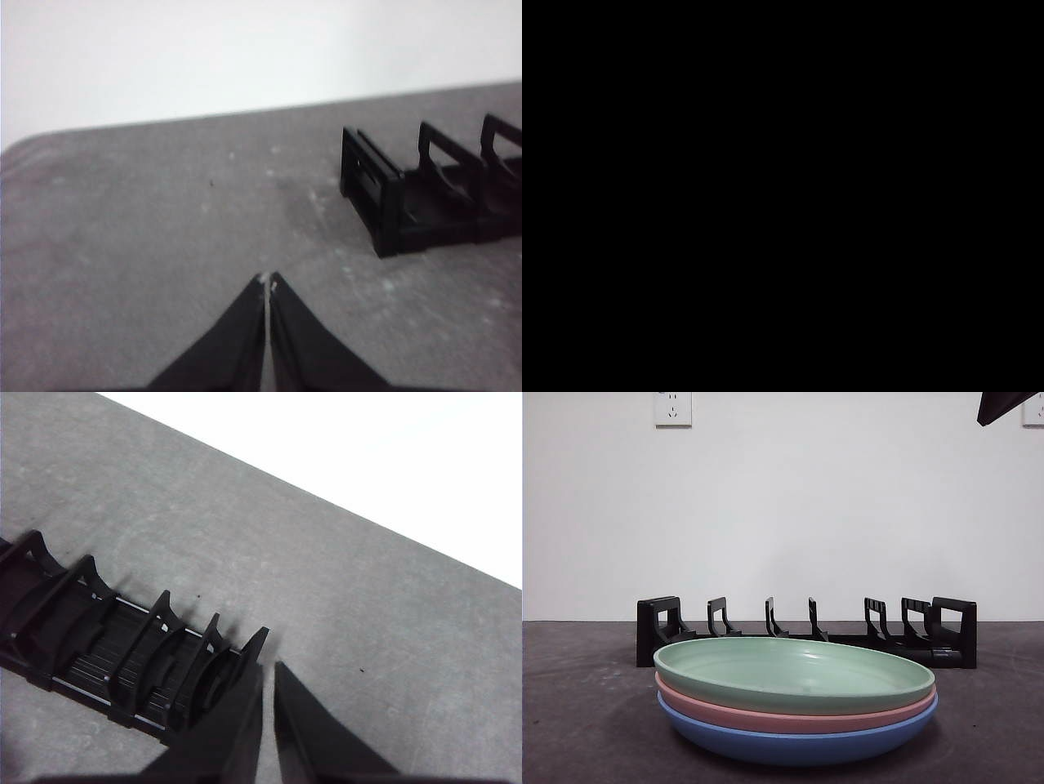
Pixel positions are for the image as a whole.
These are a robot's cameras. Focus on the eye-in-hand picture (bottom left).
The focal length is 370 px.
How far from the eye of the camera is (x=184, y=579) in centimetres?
46.3

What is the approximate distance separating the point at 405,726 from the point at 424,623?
0.164m

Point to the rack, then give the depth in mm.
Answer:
(105, 653), 378 mm

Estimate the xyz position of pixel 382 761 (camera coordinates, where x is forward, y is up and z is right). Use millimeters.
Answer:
(70, -33, 22)

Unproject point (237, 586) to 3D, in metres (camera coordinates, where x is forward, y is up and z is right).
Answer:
(0.480, 0.000, -0.040)

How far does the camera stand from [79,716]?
13.59 inches

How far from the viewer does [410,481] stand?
57.7 centimetres

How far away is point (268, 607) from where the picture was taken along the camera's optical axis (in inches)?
18.68

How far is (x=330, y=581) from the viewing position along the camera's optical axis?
53.2 cm

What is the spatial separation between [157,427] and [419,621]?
0.524 meters

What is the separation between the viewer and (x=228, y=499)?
57.0 centimetres

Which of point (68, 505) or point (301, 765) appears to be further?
point (68, 505)

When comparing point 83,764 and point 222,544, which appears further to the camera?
point 222,544

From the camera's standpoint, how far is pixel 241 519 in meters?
0.553

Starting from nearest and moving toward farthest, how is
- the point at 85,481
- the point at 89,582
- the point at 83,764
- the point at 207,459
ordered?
the point at 83,764 → the point at 89,582 → the point at 85,481 → the point at 207,459

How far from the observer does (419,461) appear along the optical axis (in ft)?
1.812

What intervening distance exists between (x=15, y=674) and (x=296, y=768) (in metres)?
0.365

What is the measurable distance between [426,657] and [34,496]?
555 millimetres
